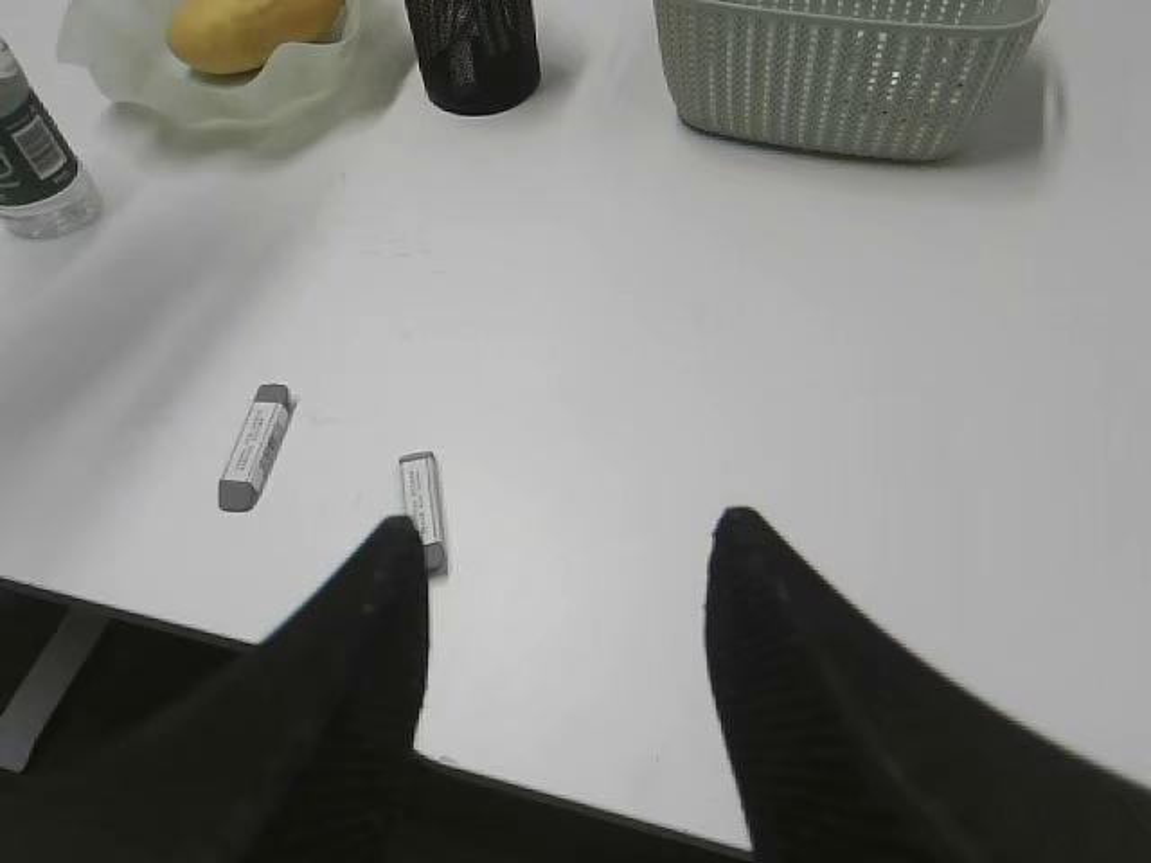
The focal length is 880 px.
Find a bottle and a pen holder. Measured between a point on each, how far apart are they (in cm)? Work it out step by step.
Bottle: at (35, 162), depth ≈ 47.3 cm
Pen holder: at (475, 53), depth ≈ 52.4 cm
Gap across the image ≈ 24.1 cm
Depth gap = 52.4 − 47.3 = 5.1 cm
Straight-line distance = √(gap across the image² + depth gap²) = √(24.1² + 5.1²) = 24.6 cm
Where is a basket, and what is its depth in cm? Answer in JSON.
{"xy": [846, 71], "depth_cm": 45.2}
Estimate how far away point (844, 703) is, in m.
0.07
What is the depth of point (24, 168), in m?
0.47
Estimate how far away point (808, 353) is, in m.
0.42
